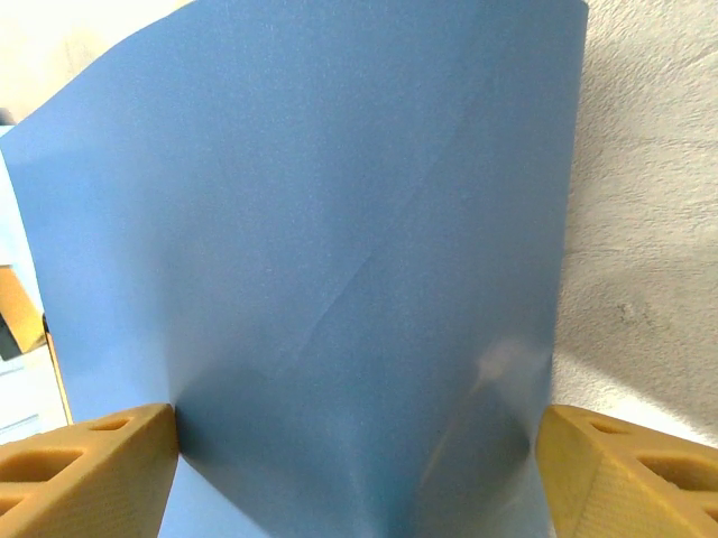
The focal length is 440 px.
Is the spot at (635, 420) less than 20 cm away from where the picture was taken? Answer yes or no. Yes.
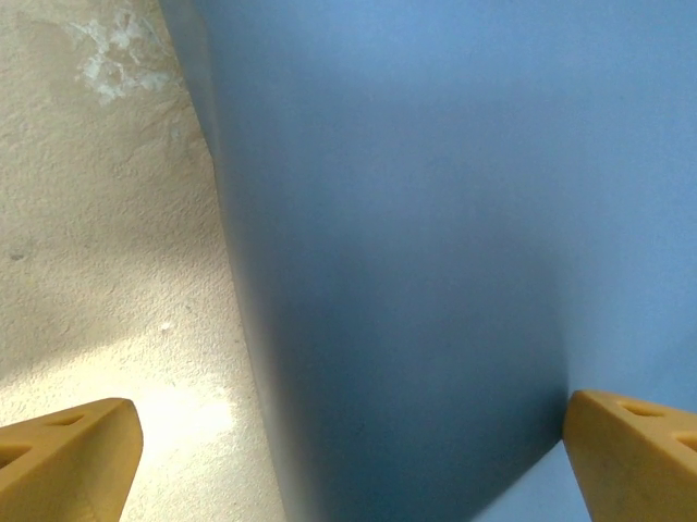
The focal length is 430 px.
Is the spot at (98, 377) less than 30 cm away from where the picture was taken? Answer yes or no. Yes.
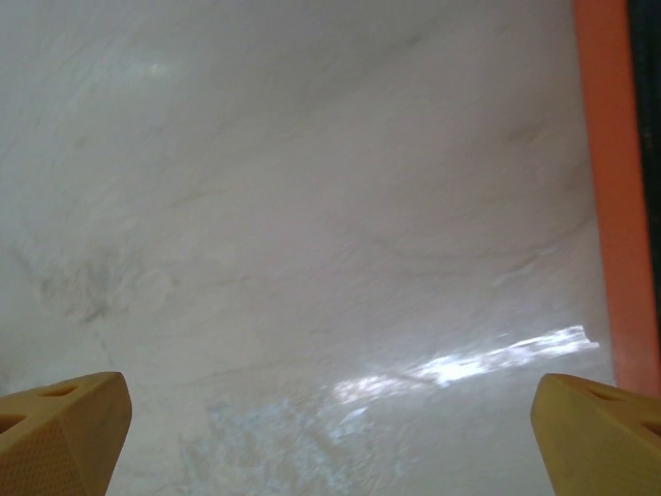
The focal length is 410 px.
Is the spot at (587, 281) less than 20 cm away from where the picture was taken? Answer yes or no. Yes.
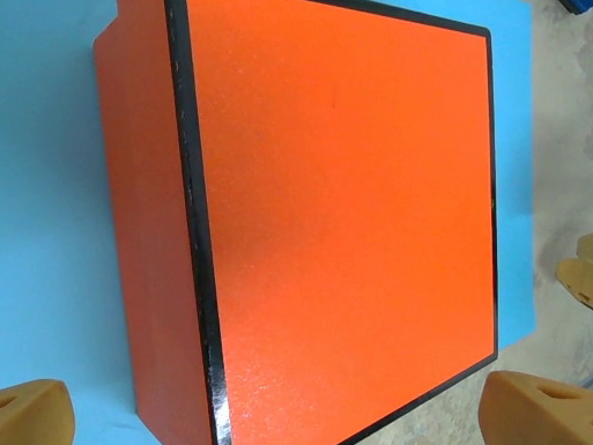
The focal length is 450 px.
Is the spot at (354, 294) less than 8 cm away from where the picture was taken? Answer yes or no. No.
